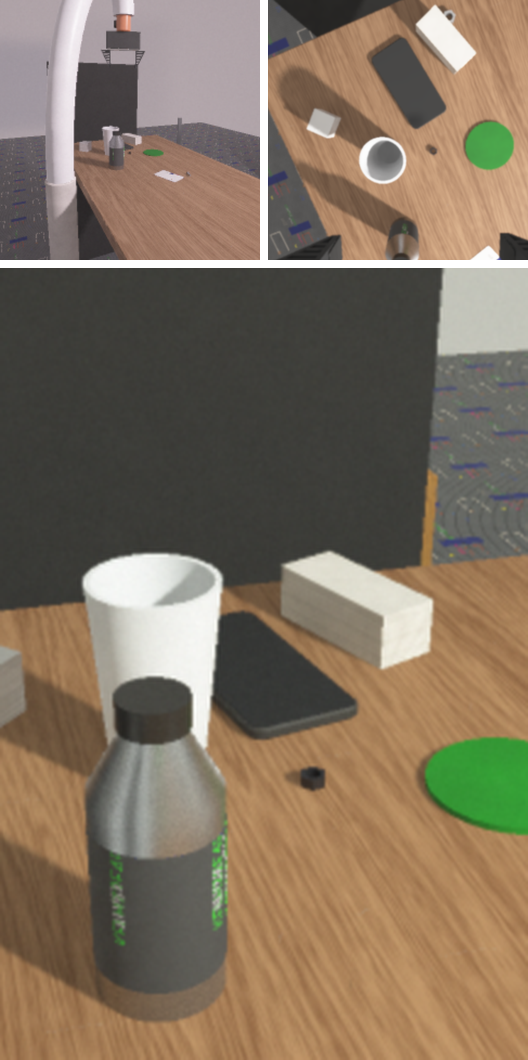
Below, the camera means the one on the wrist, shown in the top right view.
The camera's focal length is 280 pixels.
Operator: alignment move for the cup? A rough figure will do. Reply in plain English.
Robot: The alignment correction needed for the cup in the gripper's own frame is 6 cm to the left and 0 cm up.
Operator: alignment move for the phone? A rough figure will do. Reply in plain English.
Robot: The alignment correction needed for the phone in the gripper's own frame is 1 cm to the left and 14 cm up.
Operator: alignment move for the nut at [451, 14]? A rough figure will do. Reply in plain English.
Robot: The alignment correction needed for the nut at [451, 14] in the gripper's own frame is 6 cm to the right and 25 cm up.
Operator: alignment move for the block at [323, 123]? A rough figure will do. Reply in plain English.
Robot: The alignment correction needed for the block at [323, 123] in the gripper's own frame is 16 cm to the left and 7 cm up.
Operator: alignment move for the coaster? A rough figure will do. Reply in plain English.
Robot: The alignment correction needed for the coaster in the gripper's own frame is 14 cm to the right and 3 cm up.
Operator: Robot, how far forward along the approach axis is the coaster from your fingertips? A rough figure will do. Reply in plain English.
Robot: Along where the gripper points, the separation between its tips and the coaster is 35 cm.
